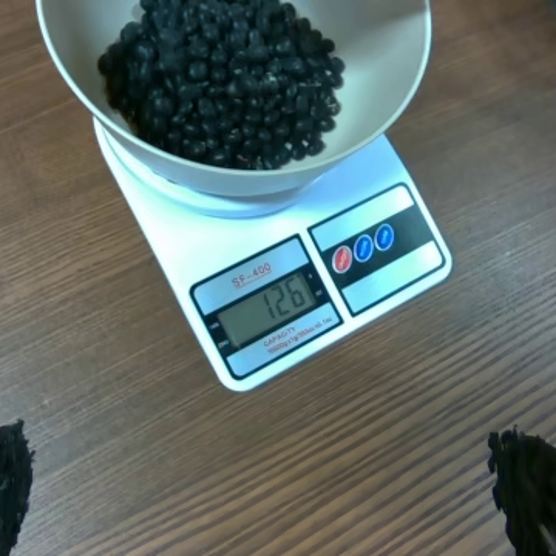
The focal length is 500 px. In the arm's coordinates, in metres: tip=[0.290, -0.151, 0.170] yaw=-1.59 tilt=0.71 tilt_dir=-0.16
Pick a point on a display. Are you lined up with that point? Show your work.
Display: at (278, 301)
Spot straight below the gripper: (232, 422)
Offset right in the image: about 0.023 m
Offset up in the image: about 0.063 m
Image right, in the arm's axes = (cos(yaw), sin(yaw)) = (cos(-1.59), sin(-1.59)) = (-0.019, -1.000)
Image up, in the arm's axes = (-sin(yaw), cos(yaw)) = (1.000, -0.019)
Move = offset right * image right + offset up * image up = 0.023 * (-0.019, -1.000) + 0.063 * (1.000, -0.019) = (0.063, -0.024) m
Goal = tip + move = (0.290, -0.151) + (0.063, -0.024) = (0.353, -0.175) m
Distance to move = sqrt(0.063^2 + (-0.024)^2) = 0.067 m
Lined up (within 0.02 m)? 0.067 >= 0.02, so no
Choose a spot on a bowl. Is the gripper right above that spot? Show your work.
Bowl: at (377, 30)
Spot straight below the gripper: (232, 422)
Offset right in the image: about 0.066 m
Offset up in the image: about 0.197 m
Image right, in the arm's axes = (cos(yaw), sin(yaw)) = (cos(-1.59), sin(-1.59)) = (-0.019, -1.000)
Image up, in the arm's axes = (-sin(yaw), cos(yaw)) = (1.000, -0.019)
Move = offset right * image right + offset up * image up = 0.066 * (-0.019, -1.000) + 0.197 * (1.000, -0.019) = (0.196, -0.070) m
Goal = tip + move = (0.290, -0.151) + (0.196, -0.070) = (0.486, -0.221) m
Distance to move = sqrt(0.196^2 + (-0.070)^2) = 0.208 m
Lined up (within 0.02 m)? 0.208 >= 0.02, so no
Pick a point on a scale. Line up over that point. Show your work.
Scale: at (292, 264)
Spot straight below the gripper: (232, 422)
Offset right in the image: about 0.030 m
Offset up in the image: about 0.084 m
Image right, in the arm's axes = (cos(yaw), sin(yaw)) = (cos(-1.59), sin(-1.59)) = (-0.019, -1.000)
Image up, in the arm's axes = (-sin(yaw), cos(yaw)) = (1.000, -0.019)
Move = offset right * image right + offset up * image up = 0.030 * (-0.019, -1.000) + 0.084 * (1.000, -0.019) = (0.083, -0.032) m
Goal = tip + move = (0.290, -0.151) + (0.083, -0.032) = (0.373, -0.183) m
Distance to move = sqrt(0.083^2 + (-0.032)^2) = 0.089 m
Already lined up (within 0.02 m)? 0.089 >= 0.02, so no
